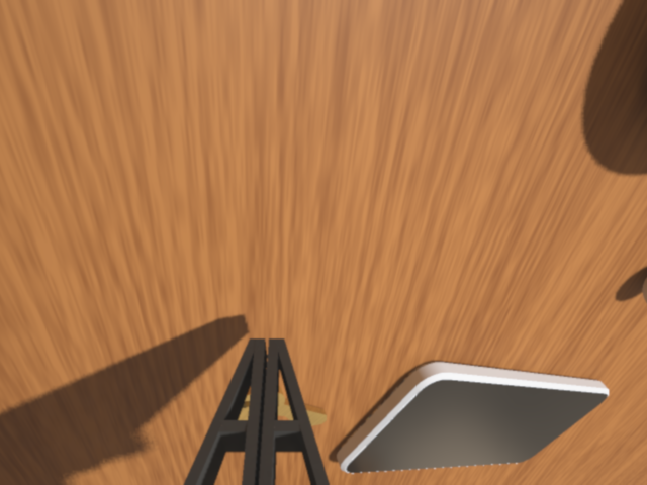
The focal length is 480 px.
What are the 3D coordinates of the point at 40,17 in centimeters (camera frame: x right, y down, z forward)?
(-4.5, -3.6, 7.4)

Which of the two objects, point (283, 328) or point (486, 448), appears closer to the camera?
point (283, 328)

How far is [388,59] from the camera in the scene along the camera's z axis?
99mm

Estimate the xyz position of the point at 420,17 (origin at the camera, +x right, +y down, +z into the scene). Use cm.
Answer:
(1.9, -4.5, 9.6)

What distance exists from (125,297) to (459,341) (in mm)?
125

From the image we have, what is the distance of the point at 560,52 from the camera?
4.46 inches

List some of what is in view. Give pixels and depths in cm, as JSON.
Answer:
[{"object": "phone", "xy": [467, 418], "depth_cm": 21.7}]

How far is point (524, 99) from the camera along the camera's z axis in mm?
119

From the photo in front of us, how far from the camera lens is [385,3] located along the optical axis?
92 millimetres

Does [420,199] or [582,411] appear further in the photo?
[582,411]

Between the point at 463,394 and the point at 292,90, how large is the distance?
15.2 centimetres

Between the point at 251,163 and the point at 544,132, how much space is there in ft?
0.260

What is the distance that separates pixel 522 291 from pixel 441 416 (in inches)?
2.64

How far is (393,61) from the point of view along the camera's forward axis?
100 millimetres

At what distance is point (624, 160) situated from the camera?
0.148 metres

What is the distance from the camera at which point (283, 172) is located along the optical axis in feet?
0.356

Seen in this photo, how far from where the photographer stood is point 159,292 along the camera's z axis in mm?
119

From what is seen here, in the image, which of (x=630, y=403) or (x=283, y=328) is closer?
(x=283, y=328)
